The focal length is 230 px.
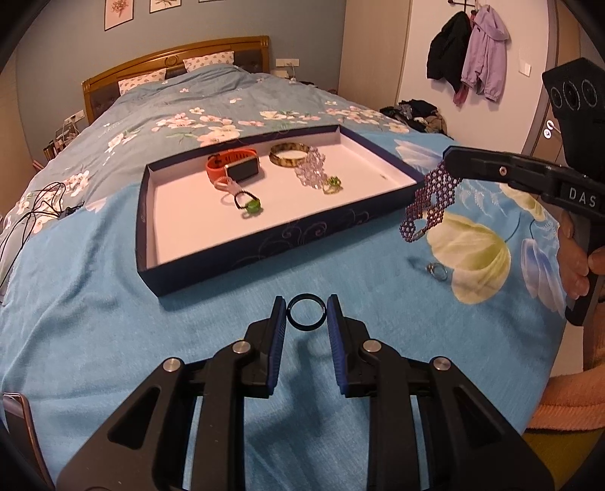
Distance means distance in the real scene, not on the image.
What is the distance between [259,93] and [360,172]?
1.044 metres

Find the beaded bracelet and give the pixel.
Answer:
[431, 204]

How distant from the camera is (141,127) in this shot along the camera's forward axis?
545 mm

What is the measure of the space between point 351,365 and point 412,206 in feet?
0.432

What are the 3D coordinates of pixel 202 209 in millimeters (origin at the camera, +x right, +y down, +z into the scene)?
(-105, -34, 219)

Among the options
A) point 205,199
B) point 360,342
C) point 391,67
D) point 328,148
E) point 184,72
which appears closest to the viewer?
point 360,342

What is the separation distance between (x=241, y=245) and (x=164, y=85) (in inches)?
74.71

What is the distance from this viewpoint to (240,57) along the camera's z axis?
150.4 centimetres

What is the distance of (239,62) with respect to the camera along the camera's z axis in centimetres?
152.8

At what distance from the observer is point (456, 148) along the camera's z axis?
0.115 metres

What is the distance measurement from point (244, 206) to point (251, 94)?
1.094 metres

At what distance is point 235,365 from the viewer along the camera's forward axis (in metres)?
0.068

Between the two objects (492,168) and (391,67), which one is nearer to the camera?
(492,168)

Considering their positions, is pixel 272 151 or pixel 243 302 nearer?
pixel 243 302

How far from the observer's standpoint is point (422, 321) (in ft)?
0.492

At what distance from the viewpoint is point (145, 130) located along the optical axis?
50.6 centimetres

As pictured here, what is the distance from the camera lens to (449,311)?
15.5 centimetres

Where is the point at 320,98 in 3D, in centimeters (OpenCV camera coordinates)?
(7.5, -71.8, 99.0)
